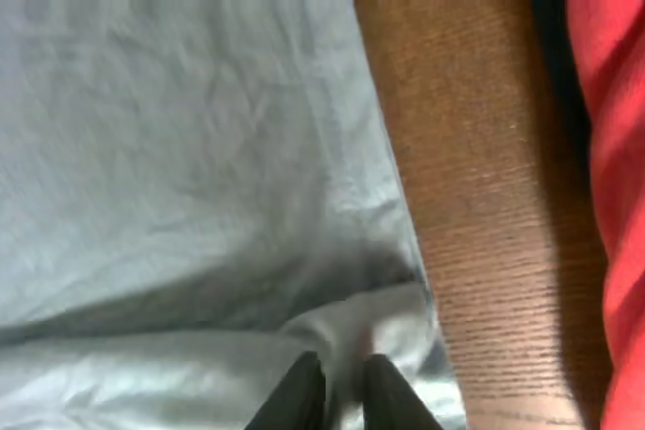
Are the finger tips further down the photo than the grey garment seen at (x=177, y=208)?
yes
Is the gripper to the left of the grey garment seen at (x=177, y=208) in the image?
no
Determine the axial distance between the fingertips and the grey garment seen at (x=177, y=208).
about 5.9 centimetres
